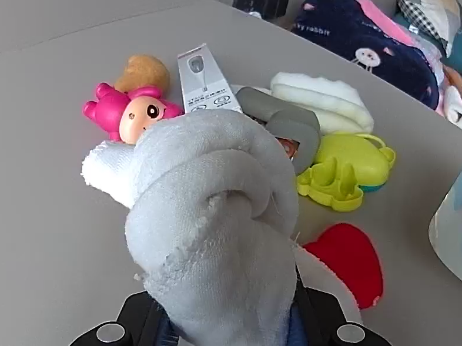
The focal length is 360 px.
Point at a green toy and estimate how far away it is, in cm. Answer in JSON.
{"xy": [344, 169], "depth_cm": 21.1}
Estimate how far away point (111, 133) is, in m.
0.201
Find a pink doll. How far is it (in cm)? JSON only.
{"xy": [137, 110], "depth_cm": 19.0}
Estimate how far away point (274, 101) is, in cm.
23.2
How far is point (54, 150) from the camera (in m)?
0.204
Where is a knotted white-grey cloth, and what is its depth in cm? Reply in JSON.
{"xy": [214, 216], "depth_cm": 8.4}
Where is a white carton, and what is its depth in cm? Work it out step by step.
Pixel: (202, 87)
Edges: (182, 97), (224, 77)
Span in the image = √((224 − 182)² + (97 − 77)²) = 47 px
Physical span ≈ 2.6 cm
Depth = focal length × physical span / span in the image = 360 × 2.6 / 47 = 19.9 cm
